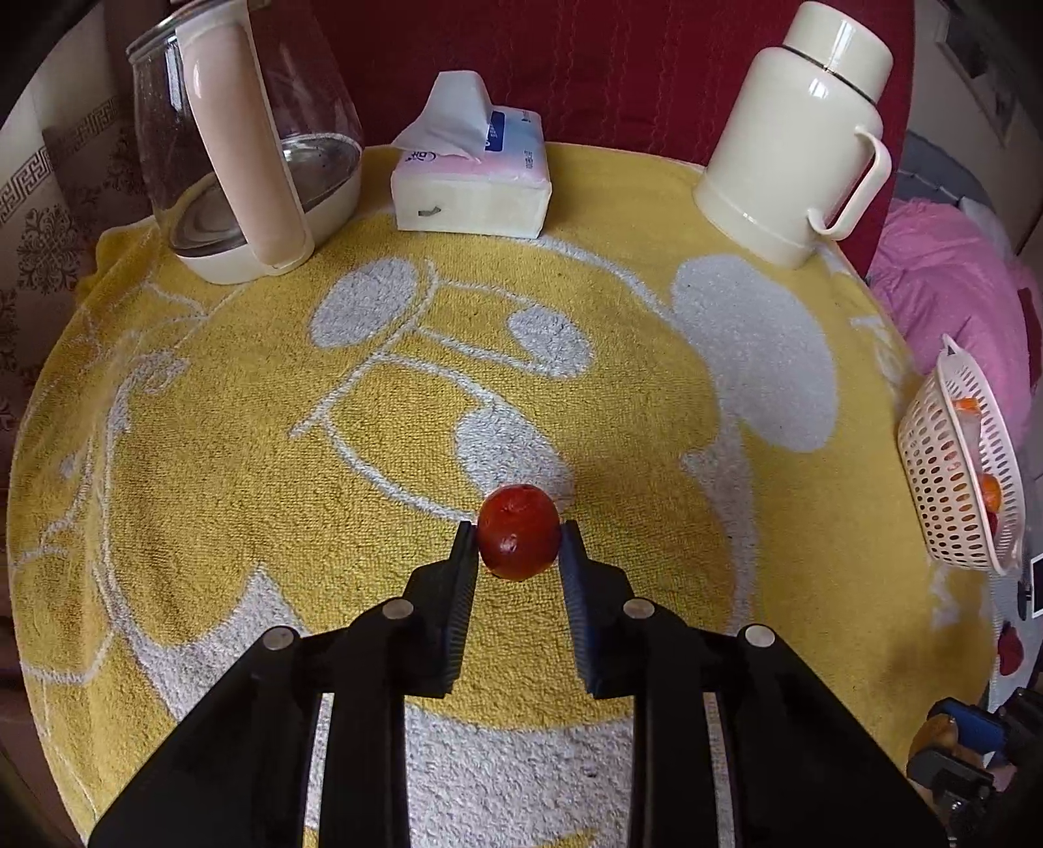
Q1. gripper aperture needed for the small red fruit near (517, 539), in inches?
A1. 1.0 in

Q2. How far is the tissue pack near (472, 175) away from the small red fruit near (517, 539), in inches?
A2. 7.6 in

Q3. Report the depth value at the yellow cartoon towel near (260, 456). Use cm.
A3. 14.8 cm

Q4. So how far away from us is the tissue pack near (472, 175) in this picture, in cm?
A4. 19.1 cm

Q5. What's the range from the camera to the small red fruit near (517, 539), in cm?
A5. 11.1 cm

